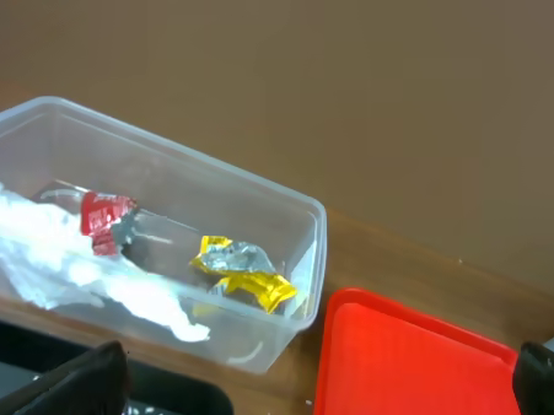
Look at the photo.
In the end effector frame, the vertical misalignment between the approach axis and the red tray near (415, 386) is 11.1 inches down.
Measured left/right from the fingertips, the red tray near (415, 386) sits 4.0 inches to the right.
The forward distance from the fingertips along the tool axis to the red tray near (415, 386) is 9.6 inches.
